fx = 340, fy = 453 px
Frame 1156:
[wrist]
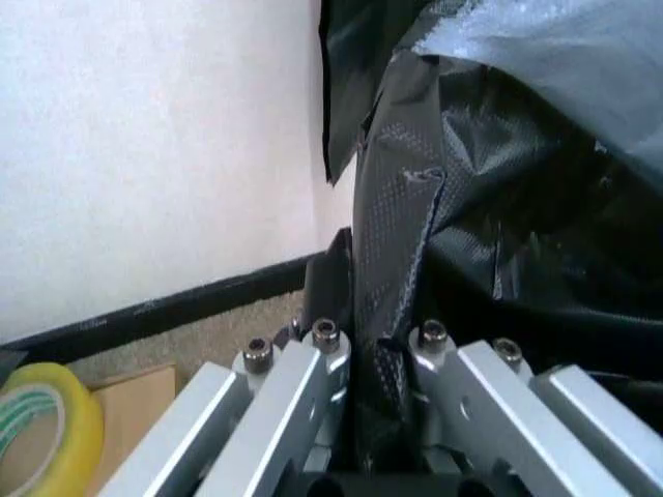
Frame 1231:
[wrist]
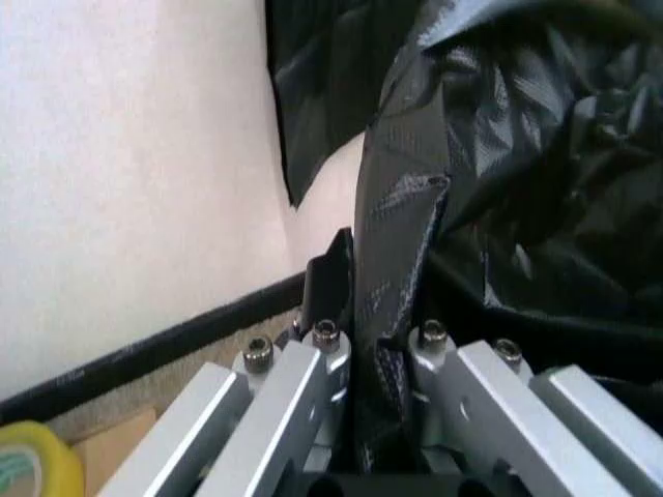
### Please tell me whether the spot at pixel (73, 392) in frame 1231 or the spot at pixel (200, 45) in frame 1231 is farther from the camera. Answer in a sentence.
The spot at pixel (73, 392) in frame 1231 is more distant.

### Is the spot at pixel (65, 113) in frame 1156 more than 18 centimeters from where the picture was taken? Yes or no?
Yes

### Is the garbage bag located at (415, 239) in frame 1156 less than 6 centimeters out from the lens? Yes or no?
No

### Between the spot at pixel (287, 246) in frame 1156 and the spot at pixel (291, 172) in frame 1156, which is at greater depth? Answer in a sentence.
The spot at pixel (287, 246) in frame 1156 is more distant.

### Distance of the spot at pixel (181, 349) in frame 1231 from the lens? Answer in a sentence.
It's about 49.3 centimeters away.

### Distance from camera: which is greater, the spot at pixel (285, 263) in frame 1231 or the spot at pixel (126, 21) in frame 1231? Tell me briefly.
The spot at pixel (285, 263) in frame 1231, by depth.

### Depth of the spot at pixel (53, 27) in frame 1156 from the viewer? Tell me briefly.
Roughly 25.8 centimeters from the viewpoint.

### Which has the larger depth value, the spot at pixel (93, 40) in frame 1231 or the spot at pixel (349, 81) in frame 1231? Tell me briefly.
Farther: the spot at pixel (349, 81) in frame 1231

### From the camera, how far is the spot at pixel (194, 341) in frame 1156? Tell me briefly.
Estimated at 48.7 centimeters.

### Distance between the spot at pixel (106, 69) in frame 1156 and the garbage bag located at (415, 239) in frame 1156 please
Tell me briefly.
Somewhere around 31.2 centimeters.

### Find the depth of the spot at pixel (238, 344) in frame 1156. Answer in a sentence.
I'd say 49.0 centimeters.

